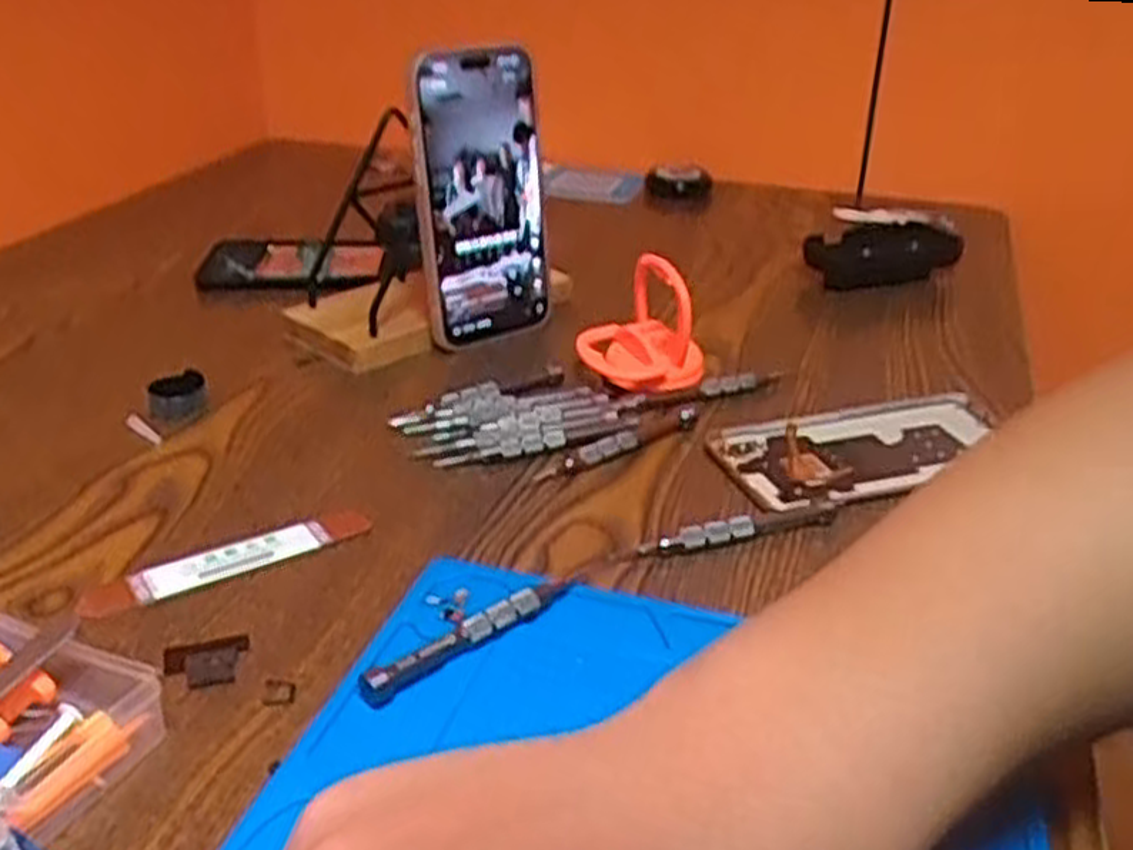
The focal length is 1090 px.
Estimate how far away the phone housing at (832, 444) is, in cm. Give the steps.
Edge pixels: (721, 468), (992, 426)
Physical span across the line of sight ≈ 13.4 cm
Apparent span = sqrt((992 - 721)^2 + (468 - 426)^2) = 274 px
Distance from the camera = focal length * physical span / apparent span = 1090 * 13.4 / 274 = 53.3 cm
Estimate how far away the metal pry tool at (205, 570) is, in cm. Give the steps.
Edge pixels: (75, 610), (366, 518)
Physical span across the line of sight ≈ 12.5 cm
Apparent span = sqrt((366 - 75)^2 + (610 - 518)^2) = 305 px
Distance from the camera = focal length * physical span / apparent span = 1090 * 12.5 / 305 = 44.7 cm
